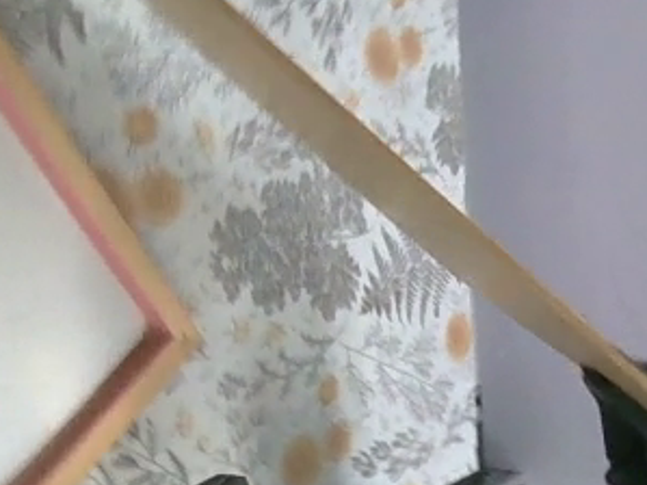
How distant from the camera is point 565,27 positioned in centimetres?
81.3

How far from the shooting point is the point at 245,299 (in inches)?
23.65

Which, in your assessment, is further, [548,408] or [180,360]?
[548,408]

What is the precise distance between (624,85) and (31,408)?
53.9 centimetres

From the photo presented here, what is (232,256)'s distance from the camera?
0.594 meters

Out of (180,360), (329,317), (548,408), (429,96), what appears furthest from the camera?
(548,408)

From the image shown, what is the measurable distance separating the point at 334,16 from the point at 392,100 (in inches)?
3.18

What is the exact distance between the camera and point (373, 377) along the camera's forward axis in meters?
0.699

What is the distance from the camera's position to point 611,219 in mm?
799

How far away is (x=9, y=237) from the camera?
0.482 m

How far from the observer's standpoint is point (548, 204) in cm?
83.6

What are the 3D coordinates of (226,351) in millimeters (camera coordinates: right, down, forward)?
(-56, 67, 586)

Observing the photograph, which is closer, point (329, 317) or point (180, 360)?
point (180, 360)

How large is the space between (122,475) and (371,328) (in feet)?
0.761

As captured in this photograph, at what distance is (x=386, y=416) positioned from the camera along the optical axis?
711 mm

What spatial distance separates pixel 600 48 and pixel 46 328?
1.709 feet

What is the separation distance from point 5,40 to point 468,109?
49.2 cm

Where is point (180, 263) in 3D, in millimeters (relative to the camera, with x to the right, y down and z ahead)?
(-77, 13, 564)

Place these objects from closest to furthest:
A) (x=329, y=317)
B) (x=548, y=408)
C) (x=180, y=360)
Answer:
(x=180, y=360) < (x=329, y=317) < (x=548, y=408)

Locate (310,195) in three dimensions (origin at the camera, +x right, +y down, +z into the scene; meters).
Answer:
(-0.005, -0.030, 0.652)

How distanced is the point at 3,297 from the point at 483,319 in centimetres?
50.2

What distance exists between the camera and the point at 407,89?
74.4cm
